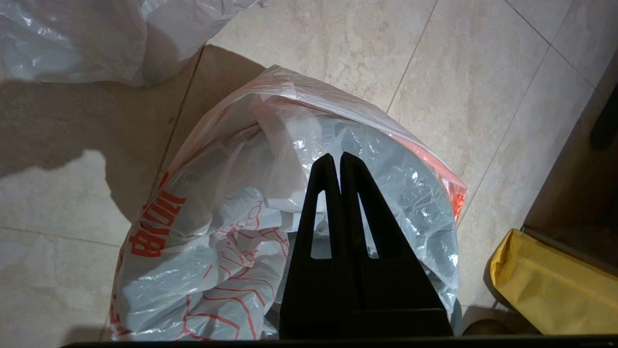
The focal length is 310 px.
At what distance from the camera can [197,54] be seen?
0.41m

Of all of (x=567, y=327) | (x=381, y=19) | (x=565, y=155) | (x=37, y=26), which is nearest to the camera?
(x=37, y=26)

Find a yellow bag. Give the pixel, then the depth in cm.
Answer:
(550, 285), 66.0 cm

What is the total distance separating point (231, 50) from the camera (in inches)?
16.56

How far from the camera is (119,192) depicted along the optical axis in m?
0.42

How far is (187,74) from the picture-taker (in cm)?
40.9

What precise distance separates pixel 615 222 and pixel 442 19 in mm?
805

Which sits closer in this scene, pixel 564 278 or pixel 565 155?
pixel 564 278

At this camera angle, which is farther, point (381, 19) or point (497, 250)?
point (497, 250)

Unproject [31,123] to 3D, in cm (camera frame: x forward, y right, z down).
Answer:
(36.6, -32.5, -6.4)

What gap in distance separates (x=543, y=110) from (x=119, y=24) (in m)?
0.79

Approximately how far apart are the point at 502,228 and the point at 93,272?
817mm

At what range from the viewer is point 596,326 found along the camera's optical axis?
599 mm

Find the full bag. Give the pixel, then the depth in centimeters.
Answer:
[73, 38], 30.1 centimeters

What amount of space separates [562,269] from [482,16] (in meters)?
0.53

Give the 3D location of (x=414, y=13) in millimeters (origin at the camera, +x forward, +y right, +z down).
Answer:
(494, 168, -261)

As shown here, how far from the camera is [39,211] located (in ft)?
1.29

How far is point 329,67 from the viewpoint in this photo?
47.4 cm

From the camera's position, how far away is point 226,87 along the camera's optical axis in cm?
43.2
